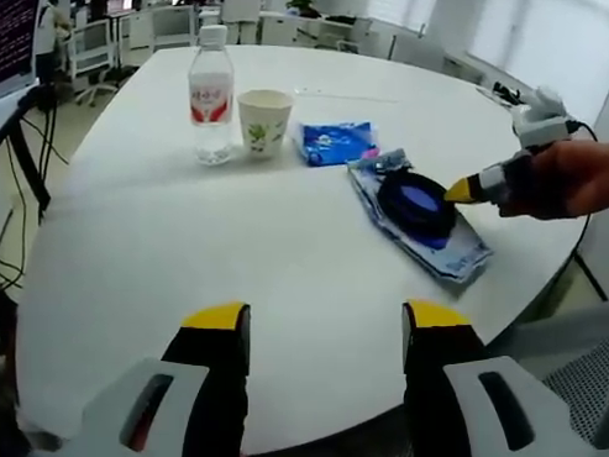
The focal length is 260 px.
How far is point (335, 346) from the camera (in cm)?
18.8
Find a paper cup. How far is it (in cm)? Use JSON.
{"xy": [263, 109], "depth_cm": 29.9}
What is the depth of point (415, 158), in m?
0.45
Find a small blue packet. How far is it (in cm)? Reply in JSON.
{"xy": [344, 142], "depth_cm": 40.9}
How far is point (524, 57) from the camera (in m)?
1.74
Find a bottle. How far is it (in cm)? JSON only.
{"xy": [211, 74], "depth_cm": 24.9}
